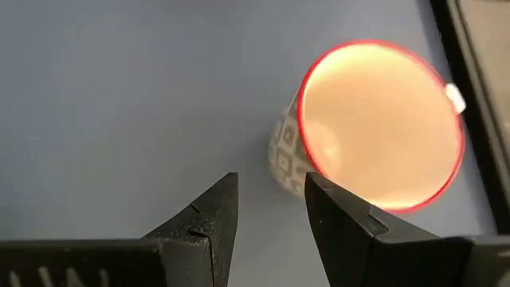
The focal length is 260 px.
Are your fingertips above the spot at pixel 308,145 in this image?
No.
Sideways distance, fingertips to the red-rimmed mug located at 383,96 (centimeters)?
Something like 5.8 cm right.
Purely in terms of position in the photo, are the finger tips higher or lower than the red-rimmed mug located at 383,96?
The finger tips are lower in the photo.
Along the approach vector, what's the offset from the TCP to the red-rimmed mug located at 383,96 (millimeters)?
About 43 mm, forward only.
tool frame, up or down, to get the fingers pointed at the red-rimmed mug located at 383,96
Move up.
